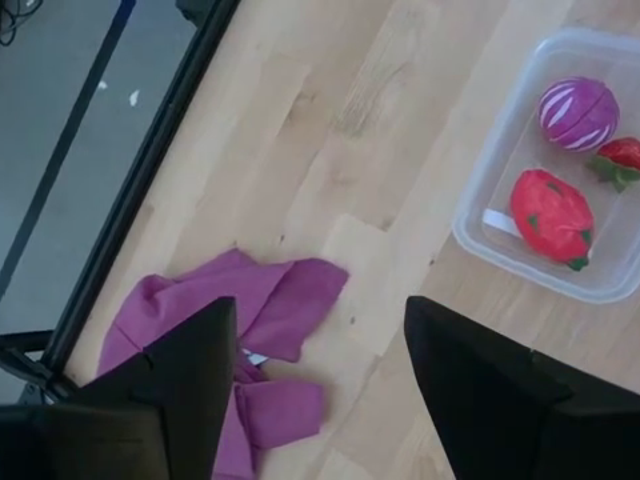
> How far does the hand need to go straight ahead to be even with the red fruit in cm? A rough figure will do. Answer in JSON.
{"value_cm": 19}
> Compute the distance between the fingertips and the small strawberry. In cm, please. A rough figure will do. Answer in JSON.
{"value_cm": 31}
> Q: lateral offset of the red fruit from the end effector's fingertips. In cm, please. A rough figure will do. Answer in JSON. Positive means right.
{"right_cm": 17}
